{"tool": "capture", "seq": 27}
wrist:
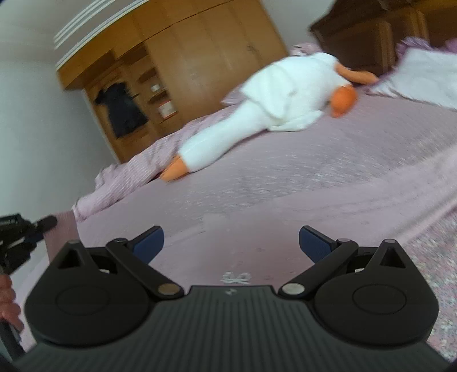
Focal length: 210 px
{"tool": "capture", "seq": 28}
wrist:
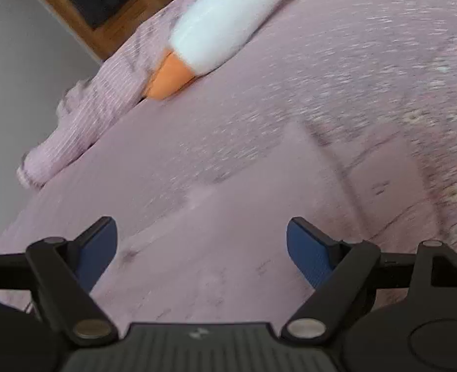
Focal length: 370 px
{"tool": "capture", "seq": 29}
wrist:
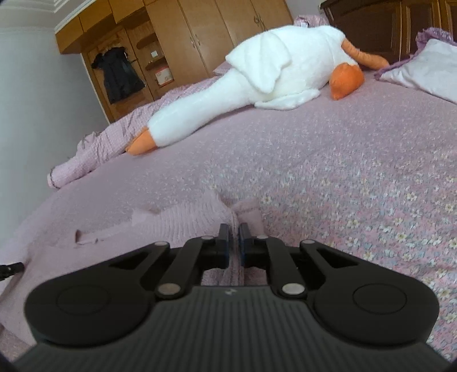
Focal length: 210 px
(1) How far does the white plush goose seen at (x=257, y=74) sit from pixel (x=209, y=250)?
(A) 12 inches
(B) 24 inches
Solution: B
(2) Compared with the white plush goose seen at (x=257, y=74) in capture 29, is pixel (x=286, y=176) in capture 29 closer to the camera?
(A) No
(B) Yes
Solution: B
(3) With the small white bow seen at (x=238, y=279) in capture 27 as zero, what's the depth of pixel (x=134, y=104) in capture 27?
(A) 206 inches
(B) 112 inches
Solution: B
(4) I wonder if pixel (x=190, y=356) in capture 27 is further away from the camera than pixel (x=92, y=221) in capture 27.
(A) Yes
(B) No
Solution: B
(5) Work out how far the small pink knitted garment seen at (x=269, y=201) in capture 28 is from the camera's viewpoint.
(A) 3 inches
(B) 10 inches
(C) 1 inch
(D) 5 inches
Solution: B
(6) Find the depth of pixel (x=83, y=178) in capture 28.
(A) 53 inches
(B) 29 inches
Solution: B
